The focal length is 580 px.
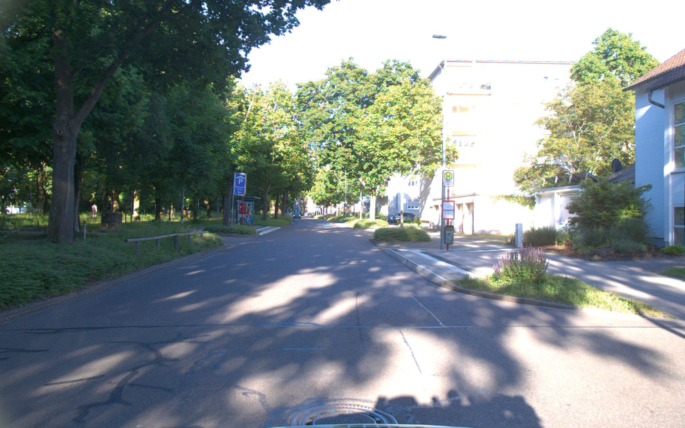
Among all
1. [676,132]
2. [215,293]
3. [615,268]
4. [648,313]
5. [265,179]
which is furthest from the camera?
[265,179]

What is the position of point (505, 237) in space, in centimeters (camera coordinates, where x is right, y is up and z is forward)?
(826, -132, 3018)

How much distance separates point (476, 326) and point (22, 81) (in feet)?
50.8

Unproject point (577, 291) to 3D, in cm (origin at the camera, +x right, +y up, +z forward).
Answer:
(400, -135, 1003)

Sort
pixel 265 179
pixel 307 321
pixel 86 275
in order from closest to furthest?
1. pixel 307 321
2. pixel 86 275
3. pixel 265 179

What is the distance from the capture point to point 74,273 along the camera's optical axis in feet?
36.6

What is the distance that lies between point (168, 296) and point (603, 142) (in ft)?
116

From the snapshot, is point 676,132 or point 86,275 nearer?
point 86,275

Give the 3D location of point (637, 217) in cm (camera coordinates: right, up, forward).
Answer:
(1173, -26, 2339)

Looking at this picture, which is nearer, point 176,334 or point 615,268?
point 176,334

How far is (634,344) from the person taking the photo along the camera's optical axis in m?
6.89

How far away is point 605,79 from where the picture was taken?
144ft

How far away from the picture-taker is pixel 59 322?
26.4 ft

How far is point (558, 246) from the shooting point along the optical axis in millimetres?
20917

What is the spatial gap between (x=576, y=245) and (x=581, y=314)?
12386 mm

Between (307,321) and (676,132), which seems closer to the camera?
(307,321)

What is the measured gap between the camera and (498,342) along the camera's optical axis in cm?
690

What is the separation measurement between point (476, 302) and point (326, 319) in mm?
2940

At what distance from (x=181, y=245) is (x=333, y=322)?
13.5 metres

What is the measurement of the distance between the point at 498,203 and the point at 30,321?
30.0 m

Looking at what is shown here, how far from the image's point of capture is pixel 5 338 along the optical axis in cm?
710

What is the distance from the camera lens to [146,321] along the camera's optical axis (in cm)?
807

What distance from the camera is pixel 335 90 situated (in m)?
51.0
